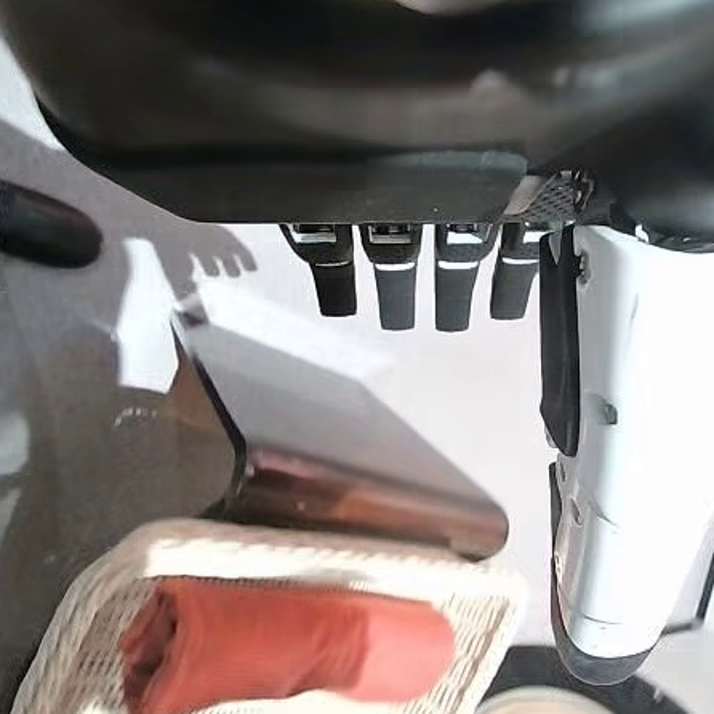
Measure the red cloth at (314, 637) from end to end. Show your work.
Real size: about 22.2 cm
Edge pixels: (122, 651), (452, 628)
Size in the image = sqrt((452 - 122)^2 + (651 - 628)^2) = 331 px
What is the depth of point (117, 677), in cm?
28.3
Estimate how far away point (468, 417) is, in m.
0.892
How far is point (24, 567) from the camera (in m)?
0.545
